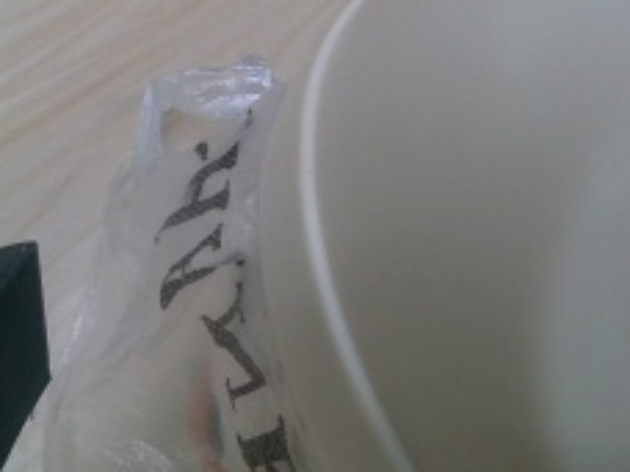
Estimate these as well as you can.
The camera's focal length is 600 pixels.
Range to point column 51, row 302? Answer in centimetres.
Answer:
Looks like 19.0 cm.
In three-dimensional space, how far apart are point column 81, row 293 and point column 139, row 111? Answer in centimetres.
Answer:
Somewhere around 8.3 cm.
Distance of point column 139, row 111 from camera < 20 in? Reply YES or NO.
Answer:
YES
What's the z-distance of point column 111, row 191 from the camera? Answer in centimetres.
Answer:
Depth: 21.9 cm.
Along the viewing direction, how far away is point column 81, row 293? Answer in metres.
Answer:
Close to 0.196 m.
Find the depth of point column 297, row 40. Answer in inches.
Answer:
That's 12.0 in.
